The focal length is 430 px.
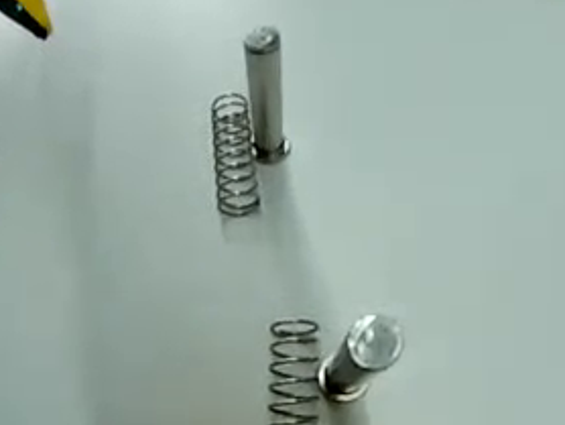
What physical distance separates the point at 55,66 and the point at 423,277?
217mm

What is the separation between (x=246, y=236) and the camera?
153 mm

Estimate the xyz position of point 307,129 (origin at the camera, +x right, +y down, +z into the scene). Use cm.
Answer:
(1.0, -3.5, 17.7)

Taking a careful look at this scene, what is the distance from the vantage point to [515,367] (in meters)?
0.13

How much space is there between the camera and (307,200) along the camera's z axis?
0.525ft

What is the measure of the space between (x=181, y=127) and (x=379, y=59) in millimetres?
100

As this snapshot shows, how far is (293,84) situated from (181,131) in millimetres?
55

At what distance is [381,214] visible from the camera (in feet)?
0.51

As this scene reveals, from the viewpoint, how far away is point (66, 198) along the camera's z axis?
0.539ft

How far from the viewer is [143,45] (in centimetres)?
21.1

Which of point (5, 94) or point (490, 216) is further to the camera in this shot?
point (5, 94)

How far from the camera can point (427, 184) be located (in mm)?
163

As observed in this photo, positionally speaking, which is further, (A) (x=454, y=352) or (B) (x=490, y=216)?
(B) (x=490, y=216)

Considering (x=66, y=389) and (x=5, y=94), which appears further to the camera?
(x=5, y=94)

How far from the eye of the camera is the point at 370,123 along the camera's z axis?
17.9 centimetres

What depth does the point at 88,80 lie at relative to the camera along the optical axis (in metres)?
0.20

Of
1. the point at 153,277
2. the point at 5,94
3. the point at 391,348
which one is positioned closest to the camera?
the point at 391,348

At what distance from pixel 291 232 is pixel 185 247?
39 millimetres

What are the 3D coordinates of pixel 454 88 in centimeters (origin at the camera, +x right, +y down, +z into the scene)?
(8.2, -6.1, 19.0)

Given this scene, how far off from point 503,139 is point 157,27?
18.8 cm

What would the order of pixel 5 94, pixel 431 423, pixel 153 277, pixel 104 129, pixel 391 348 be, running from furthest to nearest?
pixel 5 94 → pixel 104 129 → pixel 153 277 → pixel 431 423 → pixel 391 348

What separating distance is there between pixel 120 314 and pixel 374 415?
0.09m

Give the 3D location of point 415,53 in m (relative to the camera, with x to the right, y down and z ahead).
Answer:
(0.067, -0.083, 0.203)
